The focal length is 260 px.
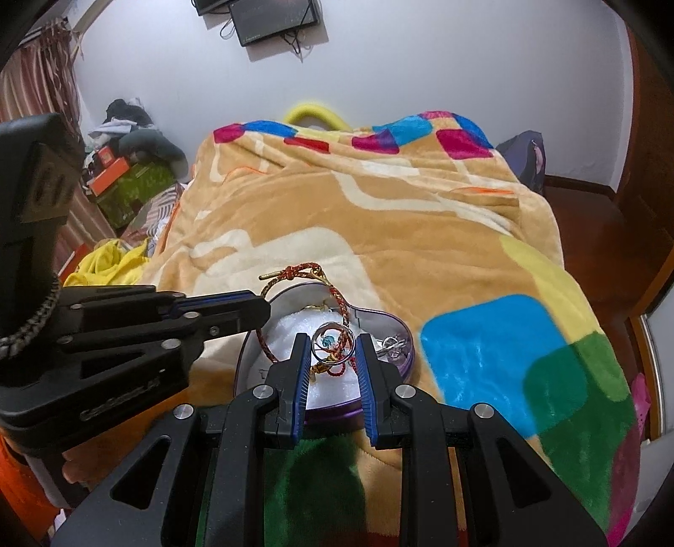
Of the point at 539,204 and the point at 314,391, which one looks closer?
the point at 314,391

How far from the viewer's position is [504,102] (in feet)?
2.83

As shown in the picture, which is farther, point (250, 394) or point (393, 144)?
point (393, 144)

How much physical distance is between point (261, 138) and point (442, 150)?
40.7 centimetres

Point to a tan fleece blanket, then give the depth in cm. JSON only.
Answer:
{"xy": [379, 235], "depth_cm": 23.6}

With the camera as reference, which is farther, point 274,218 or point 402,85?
point 402,85

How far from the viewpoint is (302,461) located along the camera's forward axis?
0.12 meters

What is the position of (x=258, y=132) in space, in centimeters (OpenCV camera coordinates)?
(-16.9, -35.2, 54.1)

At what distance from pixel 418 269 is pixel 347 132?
24.19 inches

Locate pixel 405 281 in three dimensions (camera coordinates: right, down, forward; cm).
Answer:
(5.9, 0.2, 19.3)

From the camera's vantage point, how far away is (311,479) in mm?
107

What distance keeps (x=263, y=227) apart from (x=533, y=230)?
0.38m

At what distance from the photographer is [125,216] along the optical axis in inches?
49.86

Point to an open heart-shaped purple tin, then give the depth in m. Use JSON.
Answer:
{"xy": [406, 336], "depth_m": 0.135}

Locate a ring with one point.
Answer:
(332, 341)

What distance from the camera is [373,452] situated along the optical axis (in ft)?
0.37

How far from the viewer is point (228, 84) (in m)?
1.04

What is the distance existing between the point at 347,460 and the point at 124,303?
14.3cm

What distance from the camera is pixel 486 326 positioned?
14.9 cm

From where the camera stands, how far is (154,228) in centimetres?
85.1
